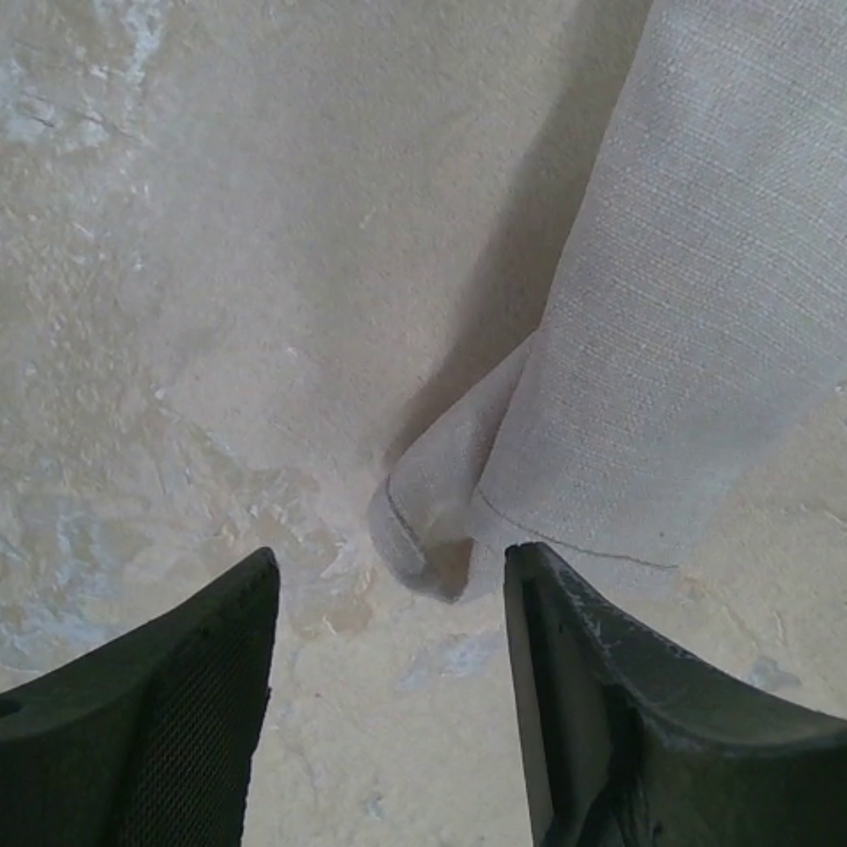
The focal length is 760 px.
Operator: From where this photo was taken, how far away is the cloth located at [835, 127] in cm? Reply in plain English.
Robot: The estimated depth of the cloth located at [835, 127] from the camera is 13.2 cm.
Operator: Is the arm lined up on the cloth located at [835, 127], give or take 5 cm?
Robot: No
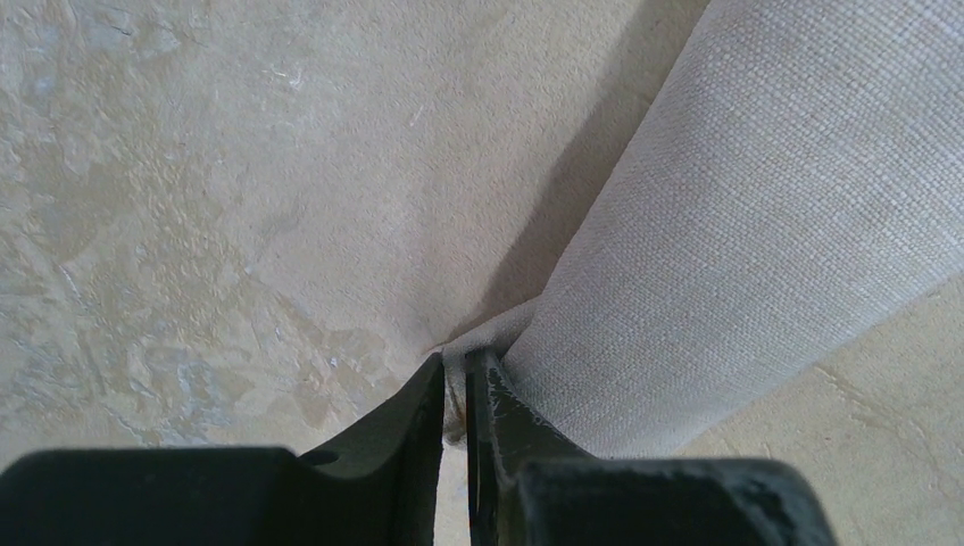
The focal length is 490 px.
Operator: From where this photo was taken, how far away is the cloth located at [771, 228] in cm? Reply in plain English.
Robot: The estimated depth of the cloth located at [771, 228] from the camera is 9.9 cm.
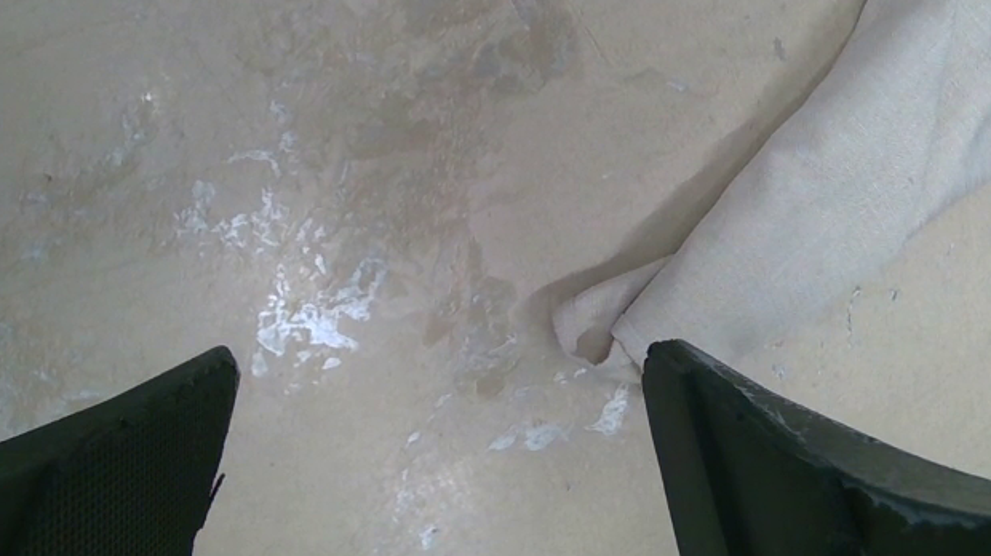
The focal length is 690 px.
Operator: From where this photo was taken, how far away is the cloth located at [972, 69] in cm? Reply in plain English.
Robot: The estimated depth of the cloth located at [972, 69] from the camera is 29.6 cm.
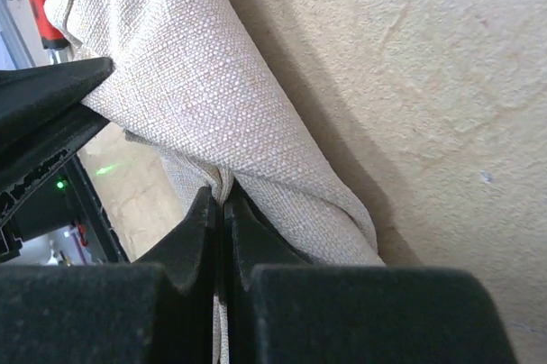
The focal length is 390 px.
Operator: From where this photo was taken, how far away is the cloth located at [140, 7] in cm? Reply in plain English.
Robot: The estimated depth of the cloth located at [140, 7] from the camera is 10.5 cm.
